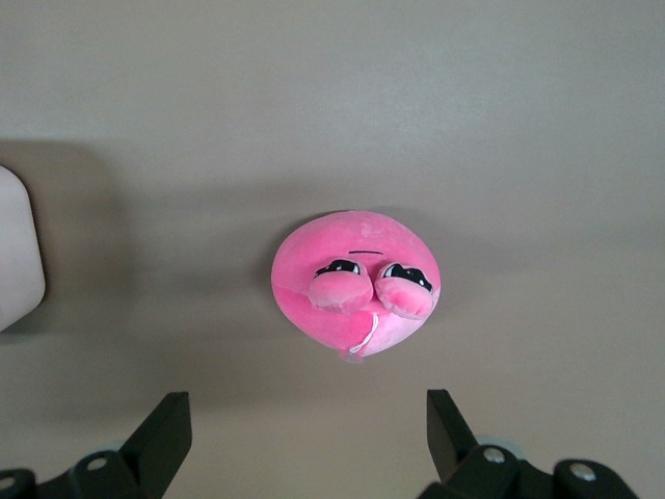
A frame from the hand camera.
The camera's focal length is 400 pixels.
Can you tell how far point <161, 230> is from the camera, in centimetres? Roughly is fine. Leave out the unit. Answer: 50
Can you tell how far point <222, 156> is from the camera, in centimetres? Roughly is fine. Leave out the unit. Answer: 48
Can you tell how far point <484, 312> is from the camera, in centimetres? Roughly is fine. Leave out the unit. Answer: 53
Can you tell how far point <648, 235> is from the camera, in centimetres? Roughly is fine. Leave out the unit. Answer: 50
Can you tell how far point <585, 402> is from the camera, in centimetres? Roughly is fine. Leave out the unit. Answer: 57
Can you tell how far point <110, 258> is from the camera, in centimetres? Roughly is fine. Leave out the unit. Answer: 51
